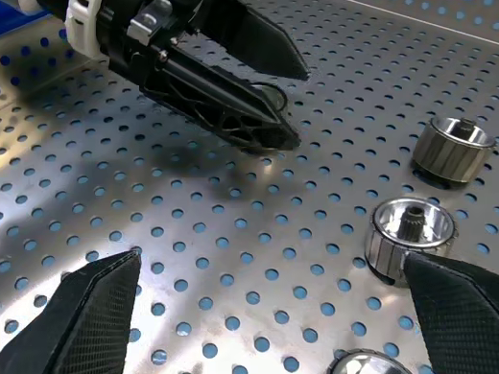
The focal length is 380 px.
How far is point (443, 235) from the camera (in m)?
0.167
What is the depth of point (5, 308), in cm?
16.8
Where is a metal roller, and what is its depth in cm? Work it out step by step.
Pixel: (454, 147)
Edges: (424, 131), (481, 164)
Apparent size = √((481 − 424)² + (164 − 131)²) = 66 px
True size ≈ 3.5 cm
Depth = focal length × true size ÷ apparent size = 380 × 3.5 ÷ 66 = 20.2 cm
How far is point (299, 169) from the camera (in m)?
0.219
